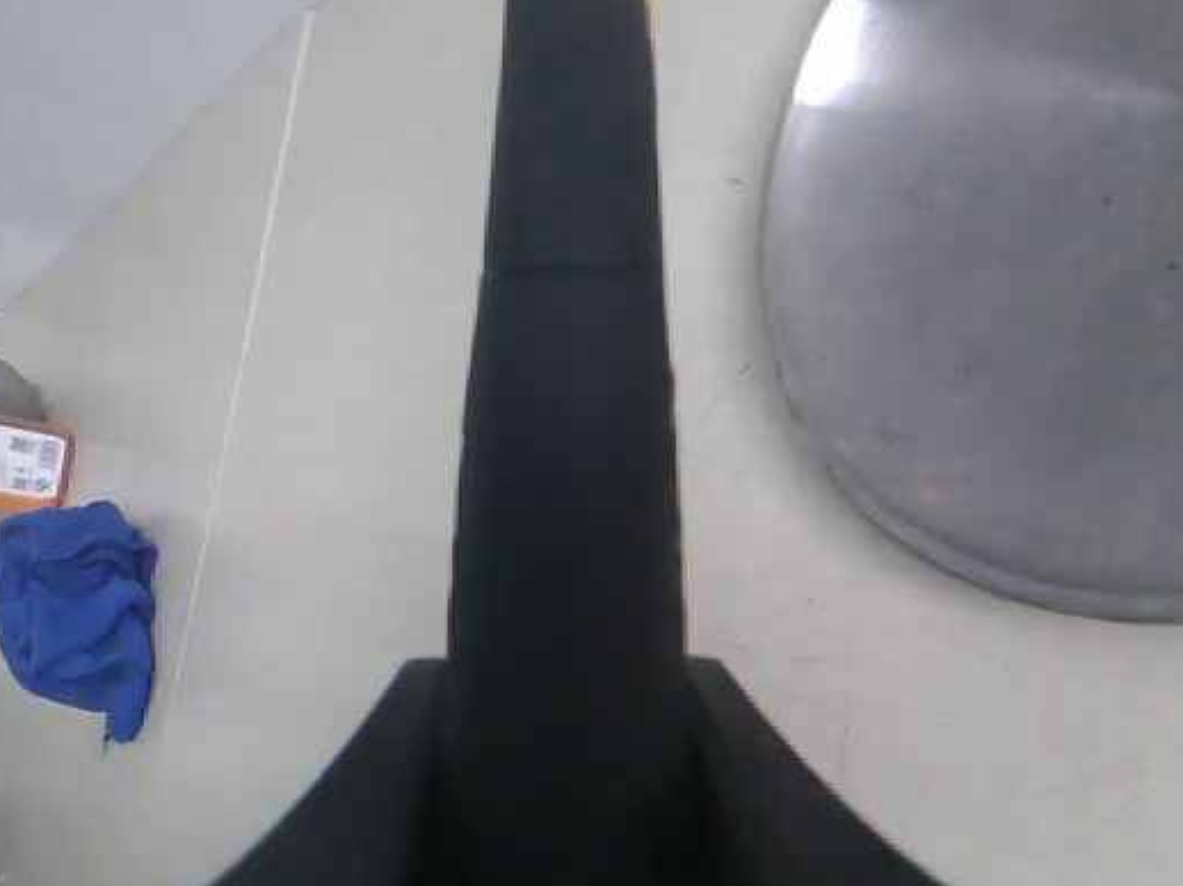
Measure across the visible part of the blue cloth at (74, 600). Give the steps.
True size ≈ 13.4 cm
Endpoints: (72, 703), (76, 509)
Size in pixels = √((76 − 72)² + (703 − 509)²) = 194 px
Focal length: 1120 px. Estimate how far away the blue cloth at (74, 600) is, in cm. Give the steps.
Depth = focal length × true size ÷ size in pixels = 1120 × 13.4 ÷ 194 = 77.4 cm
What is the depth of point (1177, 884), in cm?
19.4
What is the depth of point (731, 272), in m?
0.329
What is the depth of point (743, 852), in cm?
8.1
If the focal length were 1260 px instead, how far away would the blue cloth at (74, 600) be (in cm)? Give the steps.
Depth = focal length × true size ÷ size in pixels = 1260 × 13.4 ÷ 194 = 87.0 cm
